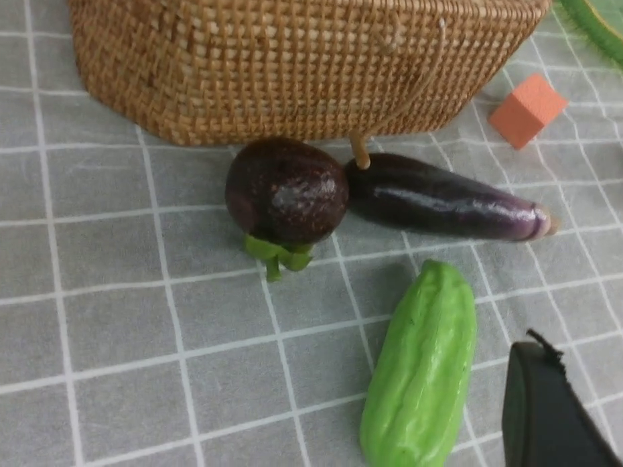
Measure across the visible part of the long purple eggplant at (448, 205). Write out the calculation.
Actual span ≈ 3.7 cm
Edge pixels: (441, 234), (457, 174)
Span in pixels = √((457 − 441)² + (234 − 174)²) = 62 px
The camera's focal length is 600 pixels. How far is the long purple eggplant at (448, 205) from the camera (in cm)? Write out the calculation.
Depth = focal length × actual span / span in pixels = 600 × 3.7 / 62 = 35.8 cm
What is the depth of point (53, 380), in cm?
26.1
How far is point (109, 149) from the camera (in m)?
0.320
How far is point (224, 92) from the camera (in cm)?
30.0
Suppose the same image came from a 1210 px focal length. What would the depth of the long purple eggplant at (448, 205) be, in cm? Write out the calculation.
Depth = focal length × actual span / span in pixels = 1210 × 3.7 / 62 = 72.2 cm
